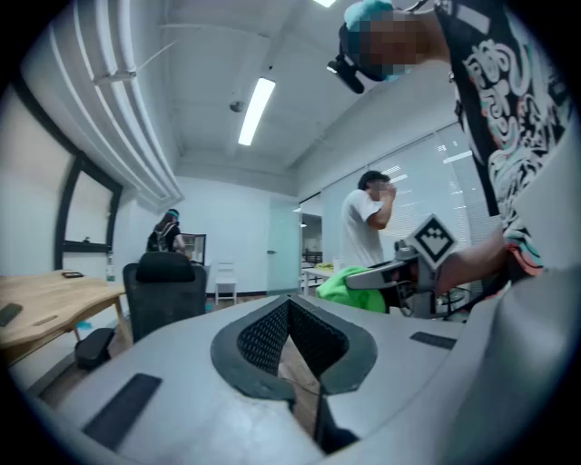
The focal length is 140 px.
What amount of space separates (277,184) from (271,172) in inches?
15.32

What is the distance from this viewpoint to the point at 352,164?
2180mm

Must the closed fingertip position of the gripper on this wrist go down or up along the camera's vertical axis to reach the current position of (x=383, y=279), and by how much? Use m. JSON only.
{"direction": "down", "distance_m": 0.026}

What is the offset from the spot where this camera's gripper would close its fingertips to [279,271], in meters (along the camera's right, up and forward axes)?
(-0.288, -0.935, 3.143)

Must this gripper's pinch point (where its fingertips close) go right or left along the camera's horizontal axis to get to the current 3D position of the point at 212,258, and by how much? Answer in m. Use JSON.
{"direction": "left", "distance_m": 1.639}

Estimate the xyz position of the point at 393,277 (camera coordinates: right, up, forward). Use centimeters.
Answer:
(16.9, -7.7, 18.8)

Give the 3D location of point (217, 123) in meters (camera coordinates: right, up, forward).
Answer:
(-1.390, 2.047, 2.024)

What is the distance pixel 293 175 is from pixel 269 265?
260.0cm

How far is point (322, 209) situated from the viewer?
288.5 cm

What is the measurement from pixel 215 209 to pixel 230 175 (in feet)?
2.96

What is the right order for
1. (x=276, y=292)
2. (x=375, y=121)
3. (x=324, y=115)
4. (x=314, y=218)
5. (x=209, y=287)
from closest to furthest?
1. (x=375, y=121)
2. (x=324, y=115)
3. (x=209, y=287)
4. (x=276, y=292)
5. (x=314, y=218)

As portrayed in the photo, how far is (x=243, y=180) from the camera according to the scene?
3149mm

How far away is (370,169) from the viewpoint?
186.3 cm

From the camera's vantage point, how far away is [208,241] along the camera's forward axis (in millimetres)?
2624

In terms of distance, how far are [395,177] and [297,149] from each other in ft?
7.78

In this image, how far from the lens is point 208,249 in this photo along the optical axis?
8.534 ft

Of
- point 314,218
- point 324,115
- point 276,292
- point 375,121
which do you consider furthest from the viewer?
point 314,218

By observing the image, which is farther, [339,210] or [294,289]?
[294,289]

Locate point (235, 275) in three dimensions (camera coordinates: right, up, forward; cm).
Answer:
(-120.1, -98.6, 279.6)

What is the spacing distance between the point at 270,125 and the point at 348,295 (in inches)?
123.54

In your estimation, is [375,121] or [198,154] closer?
[375,121]

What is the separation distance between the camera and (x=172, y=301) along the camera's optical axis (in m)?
0.60

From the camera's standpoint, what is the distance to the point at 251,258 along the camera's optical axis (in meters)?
3.00

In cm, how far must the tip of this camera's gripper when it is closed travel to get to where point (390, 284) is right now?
18.0

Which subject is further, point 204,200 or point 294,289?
point 294,289

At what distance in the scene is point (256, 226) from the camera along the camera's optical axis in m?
3.15

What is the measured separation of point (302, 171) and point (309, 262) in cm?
256.8
